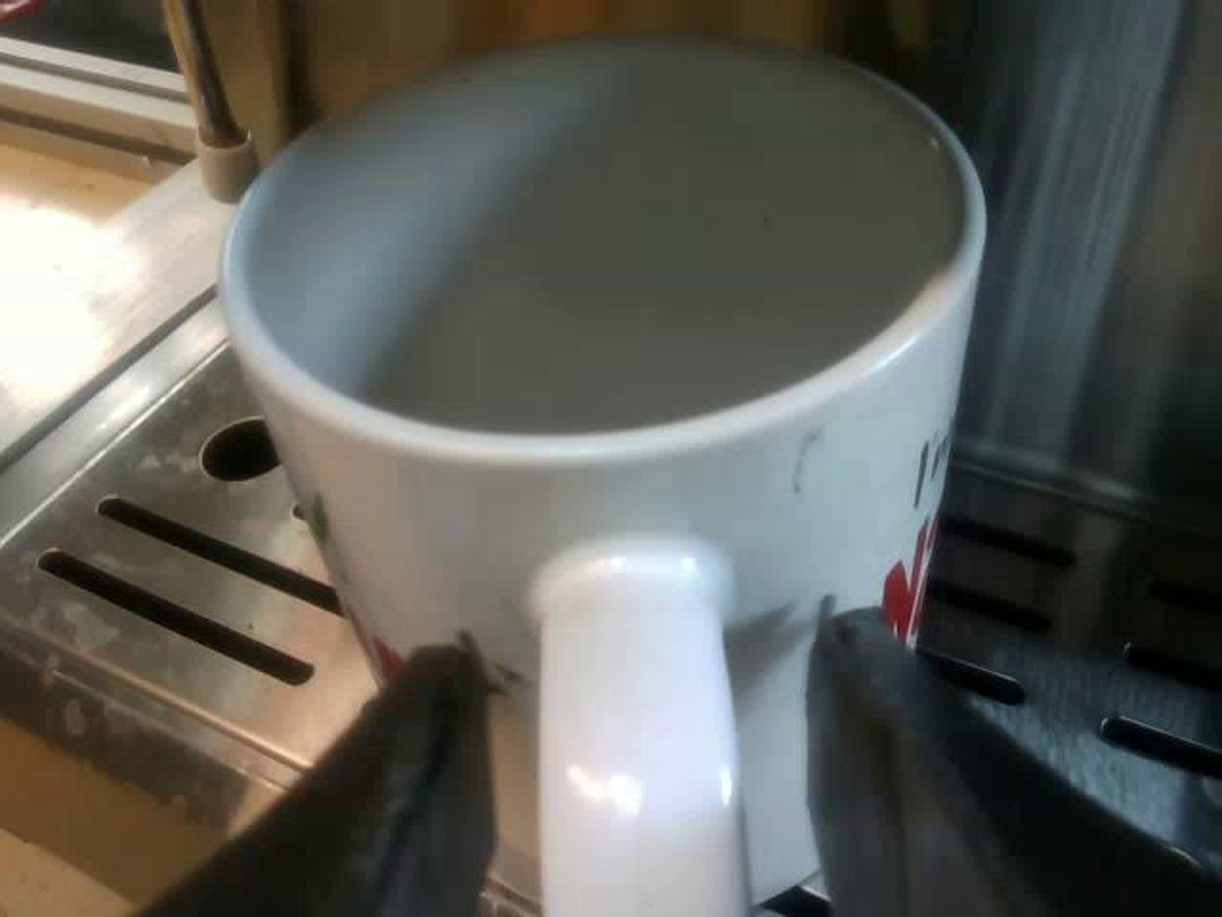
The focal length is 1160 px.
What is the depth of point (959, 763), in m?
0.097
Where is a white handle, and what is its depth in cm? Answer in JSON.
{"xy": [638, 759], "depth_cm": 9.3}
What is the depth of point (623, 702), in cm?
9.7
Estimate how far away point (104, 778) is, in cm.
19.1
